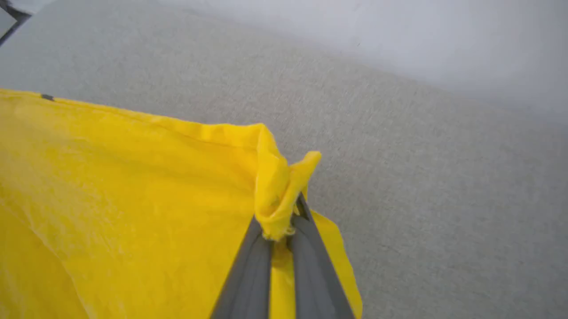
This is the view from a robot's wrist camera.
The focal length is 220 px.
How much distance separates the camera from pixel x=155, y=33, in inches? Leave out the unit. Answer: 12.8
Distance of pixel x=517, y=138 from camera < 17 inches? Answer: Yep.
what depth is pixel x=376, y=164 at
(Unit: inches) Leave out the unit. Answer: 8.5
